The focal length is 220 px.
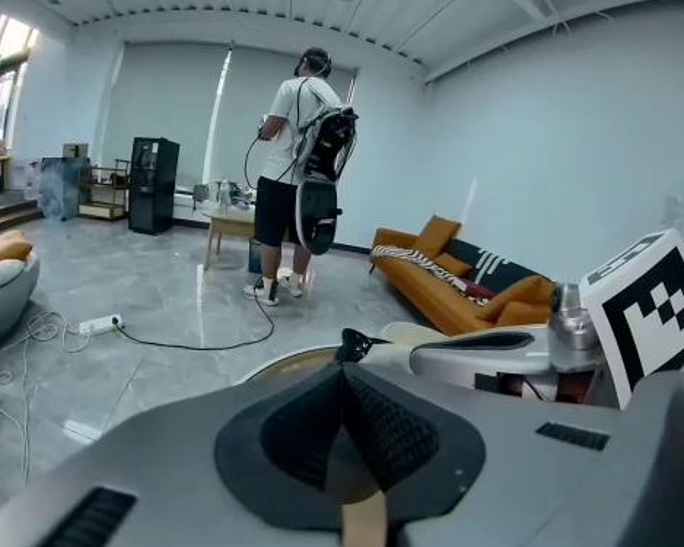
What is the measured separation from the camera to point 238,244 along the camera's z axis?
8.082 feet

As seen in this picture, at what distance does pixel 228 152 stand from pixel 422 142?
272.8cm

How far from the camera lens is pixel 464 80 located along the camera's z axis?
1.95 m

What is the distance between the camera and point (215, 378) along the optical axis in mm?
822

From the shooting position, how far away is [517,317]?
0.88m

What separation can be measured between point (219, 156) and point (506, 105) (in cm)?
342.3

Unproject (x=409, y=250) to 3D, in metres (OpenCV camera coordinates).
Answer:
(0.712, -0.244, 2.278)

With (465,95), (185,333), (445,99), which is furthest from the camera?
(445,99)

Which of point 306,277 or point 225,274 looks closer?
point 225,274

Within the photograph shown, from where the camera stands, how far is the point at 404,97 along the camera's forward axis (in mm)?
2610

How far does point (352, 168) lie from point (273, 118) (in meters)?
2.02

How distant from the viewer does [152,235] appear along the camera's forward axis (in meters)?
2.05

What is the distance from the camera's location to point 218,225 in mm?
1572

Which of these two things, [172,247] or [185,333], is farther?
[172,247]

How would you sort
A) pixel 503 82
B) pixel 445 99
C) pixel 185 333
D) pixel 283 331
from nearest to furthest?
pixel 185 333 < pixel 283 331 < pixel 503 82 < pixel 445 99

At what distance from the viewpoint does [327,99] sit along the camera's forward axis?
3.379 ft

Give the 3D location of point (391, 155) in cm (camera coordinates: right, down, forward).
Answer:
(72.5, -170.9, 290.9)

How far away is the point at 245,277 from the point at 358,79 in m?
2.99

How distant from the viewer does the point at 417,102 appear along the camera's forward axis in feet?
8.76

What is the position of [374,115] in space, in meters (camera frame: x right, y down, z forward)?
(0.459, -2.213, 2.667)

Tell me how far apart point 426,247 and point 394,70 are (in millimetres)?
2665

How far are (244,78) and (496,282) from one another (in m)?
3.75

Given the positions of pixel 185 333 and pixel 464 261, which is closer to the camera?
pixel 185 333
